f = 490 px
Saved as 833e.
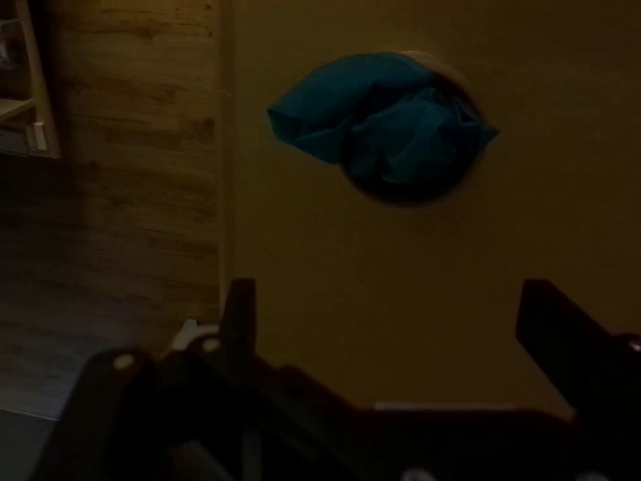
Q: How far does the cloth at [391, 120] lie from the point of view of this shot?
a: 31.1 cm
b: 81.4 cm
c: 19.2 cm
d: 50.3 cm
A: a: 31.1 cm
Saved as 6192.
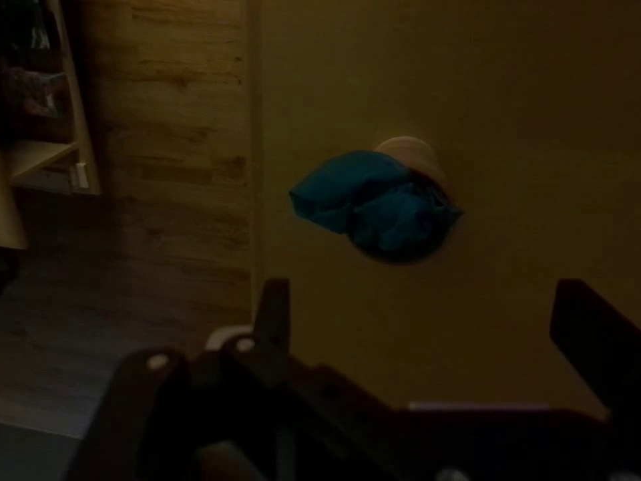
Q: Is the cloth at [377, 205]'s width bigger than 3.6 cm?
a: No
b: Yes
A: b: Yes
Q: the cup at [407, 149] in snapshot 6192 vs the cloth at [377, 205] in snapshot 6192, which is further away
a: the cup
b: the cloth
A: a: the cup
